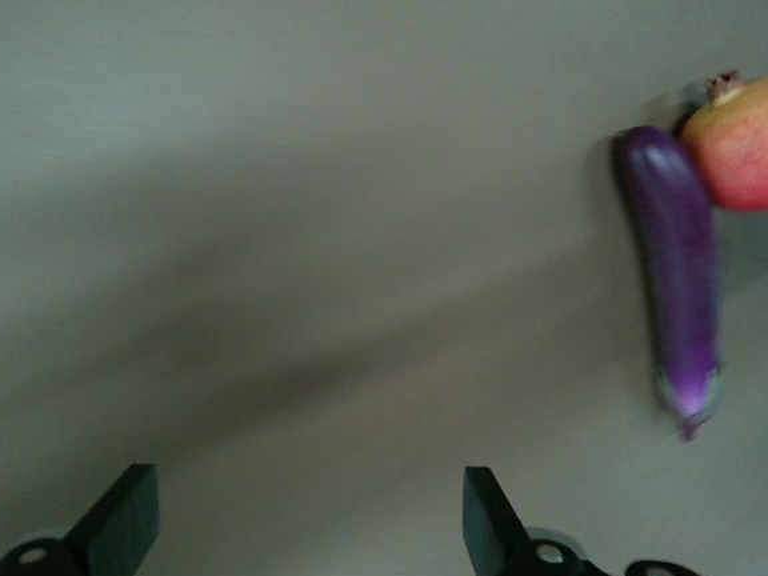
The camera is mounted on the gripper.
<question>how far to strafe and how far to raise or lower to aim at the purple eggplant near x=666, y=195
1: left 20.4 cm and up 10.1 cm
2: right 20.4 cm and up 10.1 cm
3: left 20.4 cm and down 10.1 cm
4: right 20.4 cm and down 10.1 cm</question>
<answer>2</answer>
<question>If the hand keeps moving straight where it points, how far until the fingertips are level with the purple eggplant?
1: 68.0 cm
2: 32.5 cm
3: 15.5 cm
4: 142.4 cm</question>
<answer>3</answer>
